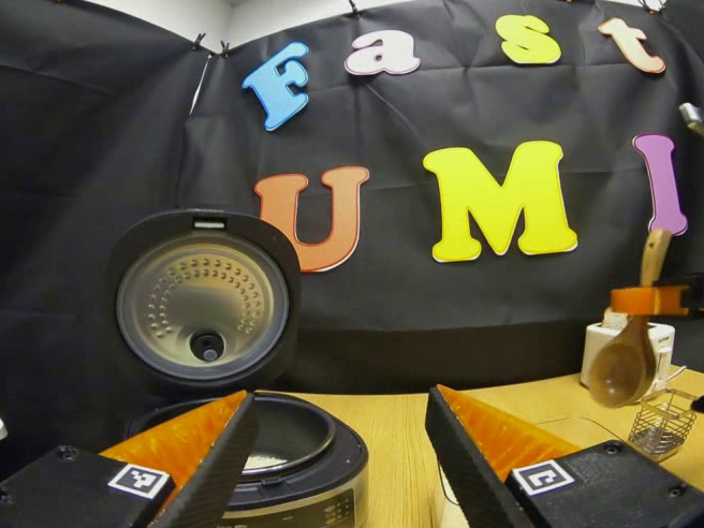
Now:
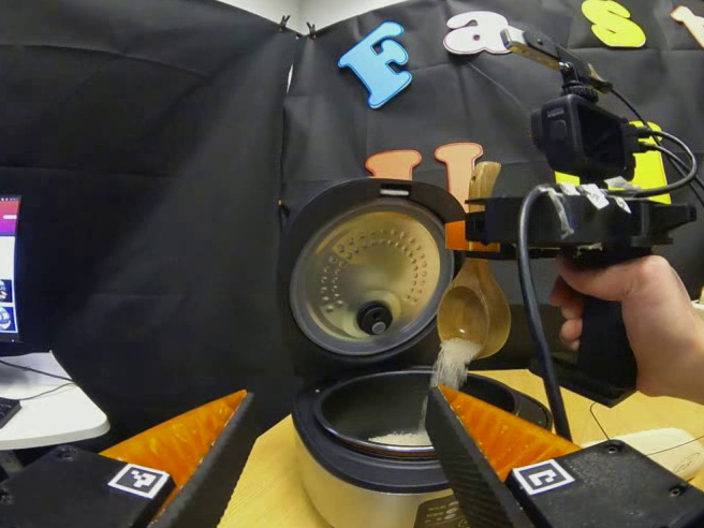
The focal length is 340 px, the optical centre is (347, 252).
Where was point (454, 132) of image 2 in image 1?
[344, 156]
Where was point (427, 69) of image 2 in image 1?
[325, 90]
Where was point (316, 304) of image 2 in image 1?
[146, 329]
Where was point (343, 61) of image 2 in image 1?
[247, 82]
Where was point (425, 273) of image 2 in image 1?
[258, 302]
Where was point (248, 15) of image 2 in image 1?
[164, 33]
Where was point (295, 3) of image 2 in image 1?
[222, 20]
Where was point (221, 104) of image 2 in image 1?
[123, 123]
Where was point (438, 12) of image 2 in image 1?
[346, 31]
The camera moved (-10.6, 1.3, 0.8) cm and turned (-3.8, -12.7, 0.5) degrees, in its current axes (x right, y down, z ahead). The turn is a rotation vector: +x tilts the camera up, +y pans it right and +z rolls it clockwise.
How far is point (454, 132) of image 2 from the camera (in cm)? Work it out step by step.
In image 1: (344, 156)
Lens distortion: too large to triangulate
Depth by eye ≈ 77.9 cm
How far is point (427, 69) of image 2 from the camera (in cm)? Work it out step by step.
In image 1: (325, 90)
Lens distortion: too large to triangulate
Depth by eye ≈ 80.7 cm
